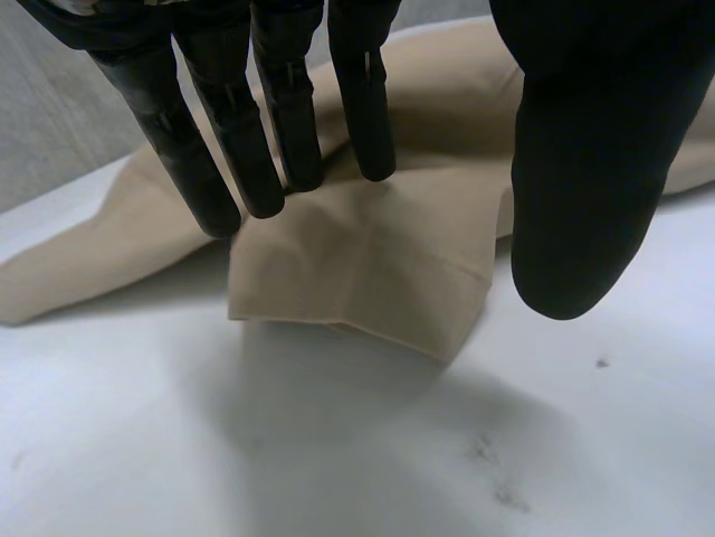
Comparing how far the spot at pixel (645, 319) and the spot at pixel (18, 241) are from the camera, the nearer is the spot at pixel (645, 319).
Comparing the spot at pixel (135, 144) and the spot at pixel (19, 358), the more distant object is the spot at pixel (135, 144).
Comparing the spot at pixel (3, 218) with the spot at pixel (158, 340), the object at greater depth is the spot at pixel (3, 218).
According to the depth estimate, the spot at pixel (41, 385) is 34.9 centimetres from the camera.
